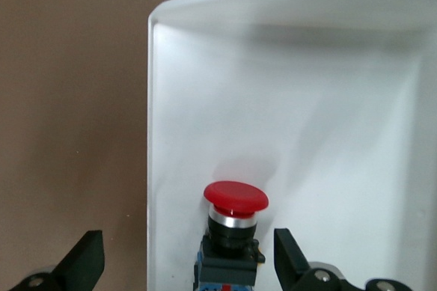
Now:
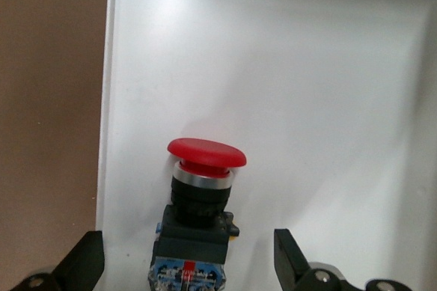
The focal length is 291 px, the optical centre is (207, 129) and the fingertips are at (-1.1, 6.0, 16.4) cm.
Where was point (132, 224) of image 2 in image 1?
[176, 252]
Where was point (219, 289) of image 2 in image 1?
out of view
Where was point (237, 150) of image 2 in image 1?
[259, 192]
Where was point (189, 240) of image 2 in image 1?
[224, 268]
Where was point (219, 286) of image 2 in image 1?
out of view
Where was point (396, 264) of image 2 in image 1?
[400, 274]
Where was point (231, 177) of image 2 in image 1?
[256, 215]
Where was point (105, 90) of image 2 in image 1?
[149, 147]
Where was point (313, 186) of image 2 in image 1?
[324, 213]
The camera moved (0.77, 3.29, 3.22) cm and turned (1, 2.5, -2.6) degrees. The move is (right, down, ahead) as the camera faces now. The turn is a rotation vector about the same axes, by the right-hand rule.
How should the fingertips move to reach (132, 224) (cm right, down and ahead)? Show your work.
In image 1: (176, 252)
Lens distortion: small
With the camera's turn undone = (176, 252) rotated by (-1, -2.5, 2.6) degrees = (157, 257)
Parallax in y = 257 − 224 = 33 px
Pixels from centre = 257 − 129 = 128 px
Depth = (focal length × move down − pixels from centre × move ahead) / parallax = (291 × 3.29 − 128 × 3.22) / 33 = (957.39 − 412.16) / 33 = 545.23 / 33 = 16.5 cm
Right of the camera = (x − centre x) × depth / focal length = (132 − 207) × 16.5 / 291 = -4.3 cm
Down from the camera = (y − centre y) × depth / focal length = (224 − 129) × 16.5 / 291 = 5.4 cm
Offset = (right, down, depth) − fingertips = (-4.3, 5.4, 16.5) − (-1.1, 6.0, 16.4) = (-3.2, -0.6, 0.1) cm
Between the fingers? maybe
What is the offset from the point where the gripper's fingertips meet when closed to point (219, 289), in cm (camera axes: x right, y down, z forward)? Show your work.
In image 1: out of view, so can't triangulate
Depth ≈ 14.5 cm
Right of the camera = (x − centre x) × depth / focal length = (219 − 207) × 14.5 / 291 = 0.6 cm
Down from the camera = (y − centre y) × depth / focal length = (289 − 129) × 14.5 / 291 = 8.0 cm
Offset = (right, down, depth) − fingertips = (0.6, 8.0, 14.5) − (-1.1, 6.0, 16.4) = (1.7, 2.0, -1.9) cm
Between the fingers? no
